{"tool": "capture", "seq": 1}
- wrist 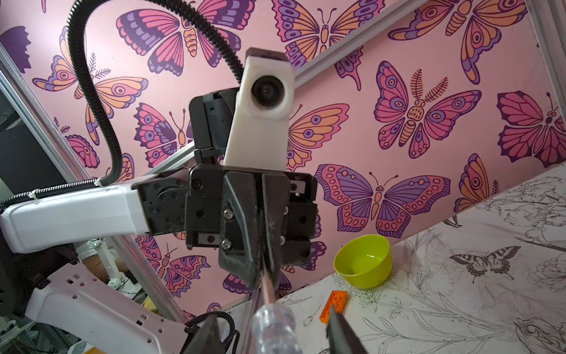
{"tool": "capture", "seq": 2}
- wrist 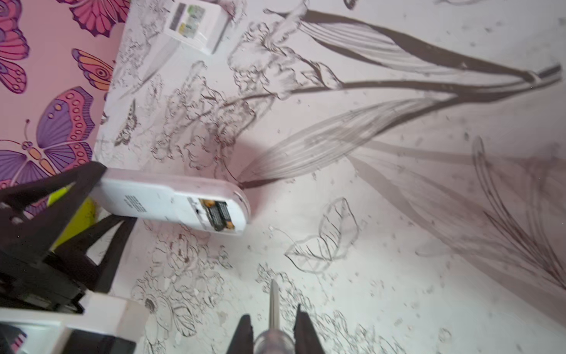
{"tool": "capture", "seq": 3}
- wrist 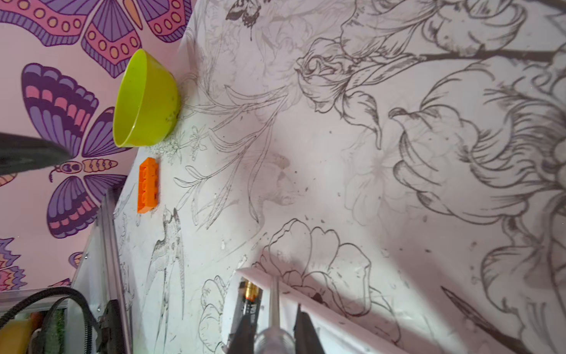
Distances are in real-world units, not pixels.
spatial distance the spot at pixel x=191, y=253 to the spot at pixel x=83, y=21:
33.5 centimetres.
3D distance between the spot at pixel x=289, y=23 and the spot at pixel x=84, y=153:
42.7 centimetres.
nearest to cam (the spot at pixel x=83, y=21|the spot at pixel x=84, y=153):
The spot at pixel x=83, y=21.
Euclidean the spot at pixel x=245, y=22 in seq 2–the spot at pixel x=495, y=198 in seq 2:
28.6 centimetres.
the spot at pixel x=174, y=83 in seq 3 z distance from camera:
30.8 centimetres.
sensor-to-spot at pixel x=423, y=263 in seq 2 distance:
15.9 centimetres.
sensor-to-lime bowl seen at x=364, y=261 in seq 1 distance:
53.3 centimetres.
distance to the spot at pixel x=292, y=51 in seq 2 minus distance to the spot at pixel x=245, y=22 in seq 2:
-5.1 centimetres.
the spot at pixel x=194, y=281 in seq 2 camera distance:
27.1 centimetres.
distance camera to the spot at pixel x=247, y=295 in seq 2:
22.8 centimetres.
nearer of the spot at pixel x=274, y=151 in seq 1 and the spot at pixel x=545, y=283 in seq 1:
The spot at pixel x=274, y=151 in seq 1.
